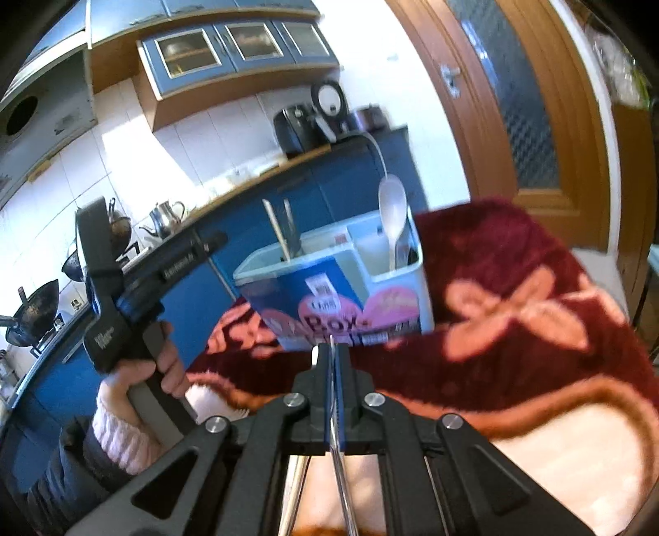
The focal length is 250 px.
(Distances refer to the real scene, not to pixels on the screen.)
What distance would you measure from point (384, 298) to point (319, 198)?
75.1cm

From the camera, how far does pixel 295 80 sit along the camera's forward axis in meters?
1.122

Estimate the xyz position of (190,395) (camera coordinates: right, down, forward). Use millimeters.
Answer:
(-197, 154, 292)

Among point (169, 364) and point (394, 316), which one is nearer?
point (169, 364)

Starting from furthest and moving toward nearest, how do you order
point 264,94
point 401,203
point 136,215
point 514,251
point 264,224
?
point 264,94 → point 136,215 → point 264,224 → point 514,251 → point 401,203

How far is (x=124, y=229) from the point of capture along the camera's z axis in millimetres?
600

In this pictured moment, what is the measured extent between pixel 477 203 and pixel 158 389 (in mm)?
555

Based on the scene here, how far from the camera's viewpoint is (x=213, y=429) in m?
0.061

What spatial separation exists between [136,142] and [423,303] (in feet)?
4.318

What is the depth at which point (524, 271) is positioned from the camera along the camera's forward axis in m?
0.229

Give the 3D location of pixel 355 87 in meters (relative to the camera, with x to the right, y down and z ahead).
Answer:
(0.152, -1.210, 1.181)

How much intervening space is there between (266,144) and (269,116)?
0.633 ft

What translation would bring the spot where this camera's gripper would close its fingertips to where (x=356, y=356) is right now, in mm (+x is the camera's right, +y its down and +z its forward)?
(25, 33, 116)

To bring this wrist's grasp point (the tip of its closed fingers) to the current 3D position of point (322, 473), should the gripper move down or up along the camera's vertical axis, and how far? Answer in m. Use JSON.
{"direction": "down", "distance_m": 0.103}

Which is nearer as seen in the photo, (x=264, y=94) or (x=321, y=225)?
(x=321, y=225)

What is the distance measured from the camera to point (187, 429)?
157 millimetres

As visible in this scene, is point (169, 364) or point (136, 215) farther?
point (136, 215)

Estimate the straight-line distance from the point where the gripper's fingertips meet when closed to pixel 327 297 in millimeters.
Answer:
94

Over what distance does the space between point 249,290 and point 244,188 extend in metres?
0.539

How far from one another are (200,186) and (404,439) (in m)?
1.274

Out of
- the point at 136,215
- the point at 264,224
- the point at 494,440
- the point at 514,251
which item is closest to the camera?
the point at 494,440

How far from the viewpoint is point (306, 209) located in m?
0.854

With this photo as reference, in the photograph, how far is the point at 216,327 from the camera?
432mm

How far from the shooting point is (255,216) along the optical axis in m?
0.728

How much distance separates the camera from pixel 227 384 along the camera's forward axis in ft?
0.928

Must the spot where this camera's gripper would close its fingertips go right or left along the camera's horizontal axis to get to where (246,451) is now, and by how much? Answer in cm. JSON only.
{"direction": "left", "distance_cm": 2.3}

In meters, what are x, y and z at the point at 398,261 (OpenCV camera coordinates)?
(0.064, -0.023, 0.233)
